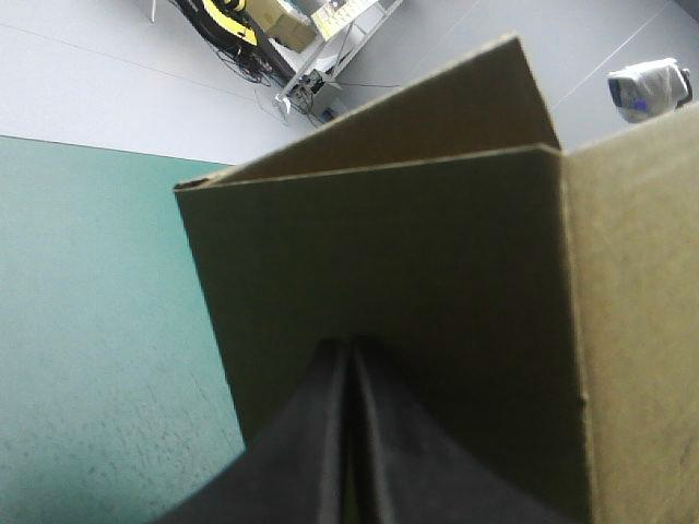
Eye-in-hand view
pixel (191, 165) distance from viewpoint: 72.7 centimeters
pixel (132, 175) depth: 61.0 centimeters
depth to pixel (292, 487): 6.5 centimeters
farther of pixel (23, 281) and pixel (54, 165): Pixel (54, 165)
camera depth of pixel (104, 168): 58.1 centimeters
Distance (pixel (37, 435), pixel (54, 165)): 28.2 centimeters
